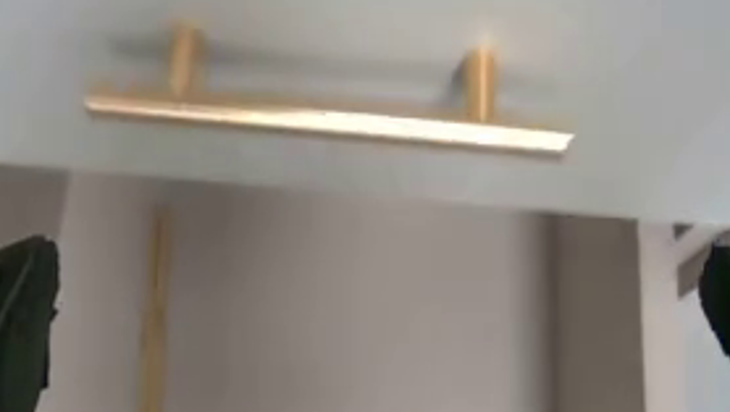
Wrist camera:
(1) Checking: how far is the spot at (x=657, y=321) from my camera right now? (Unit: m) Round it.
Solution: 0.41 m
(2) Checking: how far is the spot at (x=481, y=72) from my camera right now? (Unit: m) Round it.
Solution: 0.27 m
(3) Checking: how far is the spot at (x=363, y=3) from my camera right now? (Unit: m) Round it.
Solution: 0.24 m
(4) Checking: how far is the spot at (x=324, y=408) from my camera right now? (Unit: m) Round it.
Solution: 0.51 m
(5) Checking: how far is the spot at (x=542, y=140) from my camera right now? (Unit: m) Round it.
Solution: 0.27 m
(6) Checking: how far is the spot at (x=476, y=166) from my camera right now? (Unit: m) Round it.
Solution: 0.33 m
